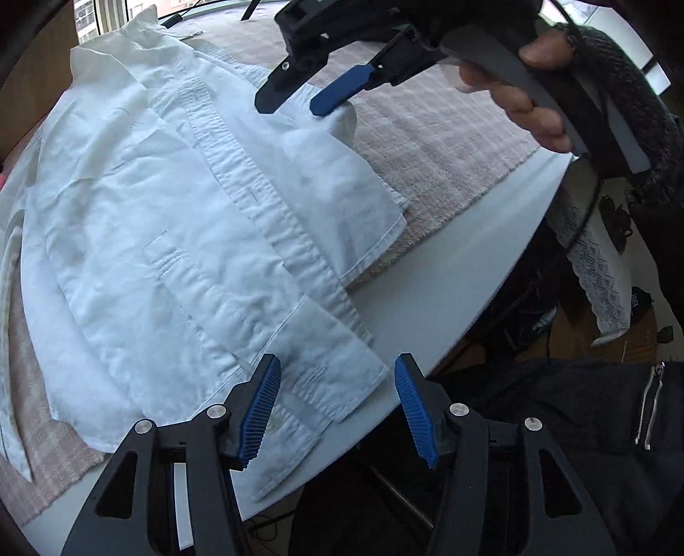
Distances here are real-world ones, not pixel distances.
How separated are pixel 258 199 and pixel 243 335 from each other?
0.235 ft

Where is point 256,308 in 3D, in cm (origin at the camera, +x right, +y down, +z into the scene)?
(-3.9, 0.9, 12.1)

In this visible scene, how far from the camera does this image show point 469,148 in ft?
0.749

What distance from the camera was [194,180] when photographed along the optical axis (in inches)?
5.44

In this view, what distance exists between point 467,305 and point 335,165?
0.128 meters

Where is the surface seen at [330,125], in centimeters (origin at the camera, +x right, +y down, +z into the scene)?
(-0.5, -11.1, 15.4)

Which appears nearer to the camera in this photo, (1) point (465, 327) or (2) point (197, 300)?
(2) point (197, 300)

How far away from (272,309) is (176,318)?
51mm

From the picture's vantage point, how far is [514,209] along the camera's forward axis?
0.712ft

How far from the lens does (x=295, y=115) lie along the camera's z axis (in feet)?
0.563

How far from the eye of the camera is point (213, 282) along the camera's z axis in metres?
0.123

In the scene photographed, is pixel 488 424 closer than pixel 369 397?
Yes

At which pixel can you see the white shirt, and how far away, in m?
(179, 240), 0.127 m

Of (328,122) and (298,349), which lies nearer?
(298,349)

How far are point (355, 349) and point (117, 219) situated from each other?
0.171m

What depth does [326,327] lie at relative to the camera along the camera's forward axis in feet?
0.420

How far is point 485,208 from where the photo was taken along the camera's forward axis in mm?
205

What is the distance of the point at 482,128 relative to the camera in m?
0.256
